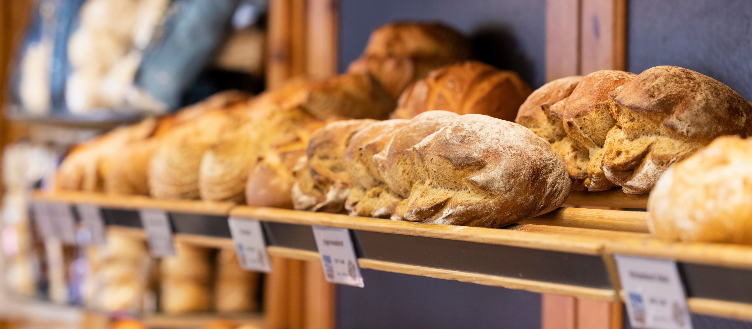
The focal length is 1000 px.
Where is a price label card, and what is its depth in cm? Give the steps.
Position in the image: (337, 255)
Edges: (323, 226), (356, 286)
Apparent size = sqrt((356 - 323)^2 + (286 - 226)^2) = 68 px
True size ≈ 8.1 cm
Distance from the camera = focal length * true size / apparent size = 1000 * 8.1 / 68 = 119.1 cm
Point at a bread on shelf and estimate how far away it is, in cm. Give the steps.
Position in the image: (465, 92)
Edges: (399, 97), (529, 88)
Apparent size = sqrt((529 - 399)^2 + (97 - 88)^2) = 130 px
True size ≈ 17.2 cm
Distance from the camera = focal length * true size / apparent size = 1000 * 17.2 / 130 = 132.3 cm
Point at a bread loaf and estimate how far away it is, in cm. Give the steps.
Position in the image: (483, 174)
Edges: (393, 177), (566, 169)
Apparent size = sqrt((566 - 393)^2 + (177 - 169)^2) = 173 px
True size ≈ 18.4 cm
Distance from the camera = focal length * true size / apparent size = 1000 * 18.4 / 173 = 106.4 cm
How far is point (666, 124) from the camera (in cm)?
99.6
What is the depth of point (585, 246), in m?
0.902
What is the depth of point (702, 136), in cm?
98.8
